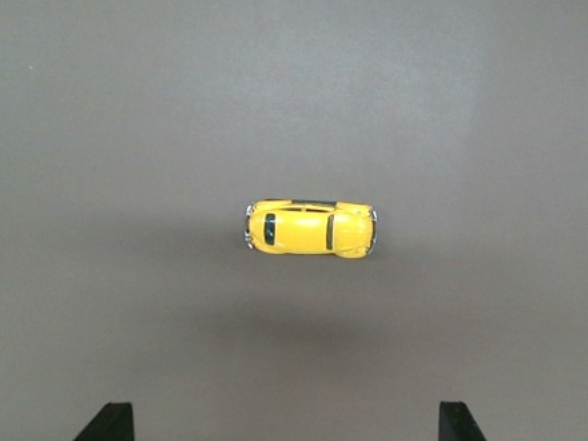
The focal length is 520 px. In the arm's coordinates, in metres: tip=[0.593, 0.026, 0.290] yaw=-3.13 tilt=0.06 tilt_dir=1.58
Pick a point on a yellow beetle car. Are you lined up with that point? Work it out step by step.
Yellow beetle car: at (279, 225)
Where the gripper would land: (308, 245)
Offset right in the picture ≈ -0.023 m
Offset up in the picture ≈ 0.017 m
Picture right, in the arm's axes = (cos(yaw), sin(yaw)) = (cos(-3.13), sin(-3.13)) = (-1.000, -0.012)
Picture up, in the arm's axes = (-sin(yaw), cos(yaw)) = (0.012, -1.000)
Move = offset right × picture right + offset up × picture up = -0.023 × (-1.000, -0.012) + 0.017 × (0.012, -1.000) = (0.023, -0.017) m
Target = tip + move = (0.593, 0.026) + (0.023, -0.017) = (0.616, 0.009) m
Distance to move = √(0.023² + (-0.017)²) = 0.029 m
Lined up (within 0.02 m)? 0.029 ≥ 0.02, so no
